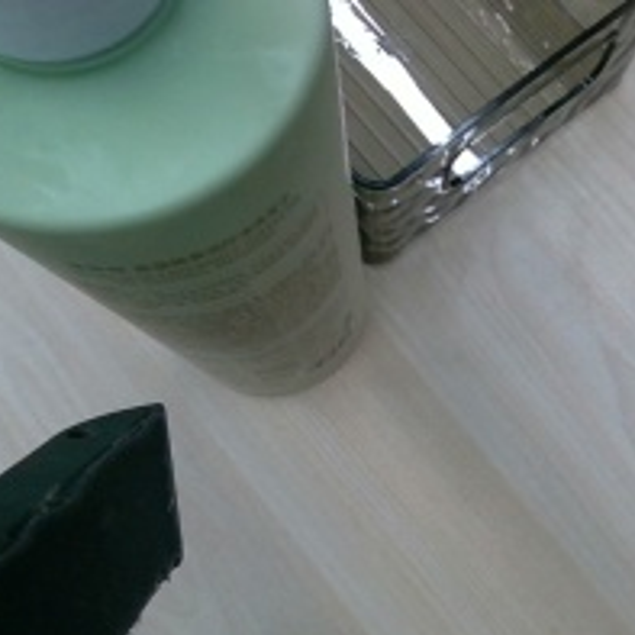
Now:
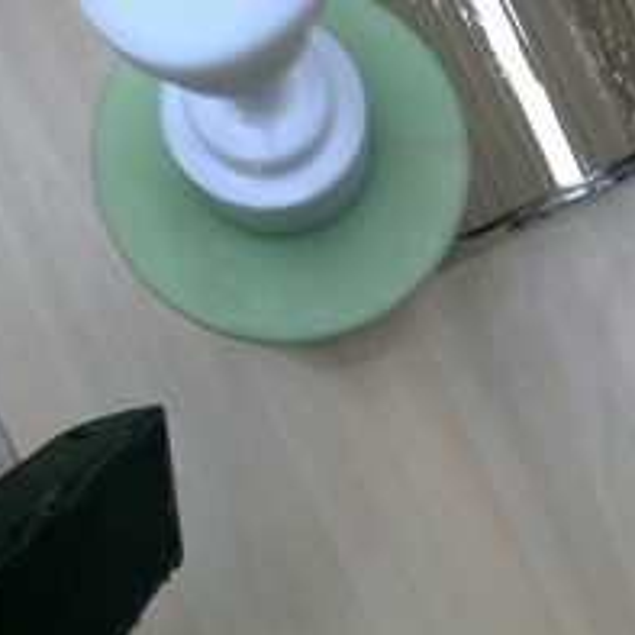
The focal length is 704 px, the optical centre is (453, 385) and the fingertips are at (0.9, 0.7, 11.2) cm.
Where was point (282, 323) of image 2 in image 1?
[118, 198]
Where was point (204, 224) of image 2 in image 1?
out of view
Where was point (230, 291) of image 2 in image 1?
[36, 167]
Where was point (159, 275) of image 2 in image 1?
out of view
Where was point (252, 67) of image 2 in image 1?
out of view
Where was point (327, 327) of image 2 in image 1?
[182, 191]
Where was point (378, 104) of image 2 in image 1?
out of view
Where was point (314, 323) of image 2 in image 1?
[163, 190]
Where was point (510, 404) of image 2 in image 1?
[502, 387]
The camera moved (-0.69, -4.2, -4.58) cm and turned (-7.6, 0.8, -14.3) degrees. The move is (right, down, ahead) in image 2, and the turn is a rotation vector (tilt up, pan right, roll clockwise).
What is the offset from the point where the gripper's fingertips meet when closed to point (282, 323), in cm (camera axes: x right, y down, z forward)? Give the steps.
Same point in image 1: (118, 198)
Lens distortion: small
Corrected for the turn = (118, 198) rotated by (7.6, -0.8, 14.3) degrees = (160, 8)
Parallax in y = 8 − 323 = -315 px
Pixels from centre = 8 − 385 = -377 px
Depth = (focal length × move down − pixels from centre × move ahead) / parallax = (704 × (-4.2) − (-377) × (-4.58)) / (-315) = (-2956.8 − 1726.66) / (-315) = -4683.46 / (-315) = 14.9 cm
Right of the camera = (x − centre x) × depth / focal length = (282 − 453) × 14.9 / 704 = -3.6 cm
Down from the camera = (y − centre y) × depth / focal length = (323 − 385) × 14.9 / 704 = -1.3 cm
Offset = (right, down, depth) − fingertips = (-3.6, -1.3, 14.9) − (0.9, 0.7, 11.2) = (-4.5, -2.0, 3.7) cm
Would the fingertips close on that exact spot? no
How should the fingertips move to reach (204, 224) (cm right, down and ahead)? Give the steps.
Same point in image 1: out of view, so can't triangulate
Estimated depth ≈ 14.3 cm
Right of the camera = (x − centre x) × depth / focal length = (204 − 453) × 14.3 / 704 = -5.1 cm
Down from the camera = (y − centre y) × depth / focal length = (224 − 385) × 14.3 / 704 = -3.3 cm
Offset = (right, down, depth) − fingertips = (-5.1, -3.3, 14.3) − (0.9, 0.7, 11.2) = (-6.0, -4.0, 3.1) cm
Would the fingertips close on that exact spot? no
